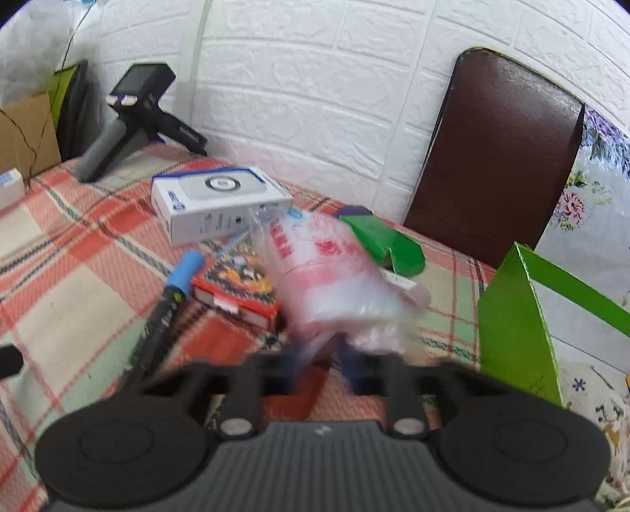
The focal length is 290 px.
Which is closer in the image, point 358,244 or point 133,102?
point 358,244

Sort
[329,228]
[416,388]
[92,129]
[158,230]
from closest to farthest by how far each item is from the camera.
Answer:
[416,388], [329,228], [158,230], [92,129]

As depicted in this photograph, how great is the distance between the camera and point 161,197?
205mm

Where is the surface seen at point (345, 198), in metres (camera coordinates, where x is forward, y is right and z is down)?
(0.376, 0.029, -0.098)

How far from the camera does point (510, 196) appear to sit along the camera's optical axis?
0.919ft

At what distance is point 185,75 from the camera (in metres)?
0.34

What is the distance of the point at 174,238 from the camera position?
0.20 meters

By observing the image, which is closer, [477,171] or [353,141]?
[477,171]

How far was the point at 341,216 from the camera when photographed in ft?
0.89

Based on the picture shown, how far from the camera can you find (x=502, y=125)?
0.25 meters

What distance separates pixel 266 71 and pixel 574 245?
0.46 meters

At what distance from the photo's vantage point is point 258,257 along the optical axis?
0.662 ft

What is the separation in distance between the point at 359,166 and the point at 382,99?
0.301 feet

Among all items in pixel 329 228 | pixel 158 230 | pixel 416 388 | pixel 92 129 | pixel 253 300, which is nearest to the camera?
pixel 416 388

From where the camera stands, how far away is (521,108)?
228 millimetres

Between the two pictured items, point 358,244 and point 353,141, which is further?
point 353,141

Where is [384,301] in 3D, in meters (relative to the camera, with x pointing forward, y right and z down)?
(0.143, 0.030, 0.014)

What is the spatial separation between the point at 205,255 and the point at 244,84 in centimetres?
27.7

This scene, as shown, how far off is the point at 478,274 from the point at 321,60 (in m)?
0.31

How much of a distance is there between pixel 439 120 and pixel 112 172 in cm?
40.2

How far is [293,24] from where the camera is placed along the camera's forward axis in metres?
0.27

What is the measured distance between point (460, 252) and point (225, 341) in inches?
11.59

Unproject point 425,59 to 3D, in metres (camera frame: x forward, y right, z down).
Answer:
(0.254, 0.116, -0.243)
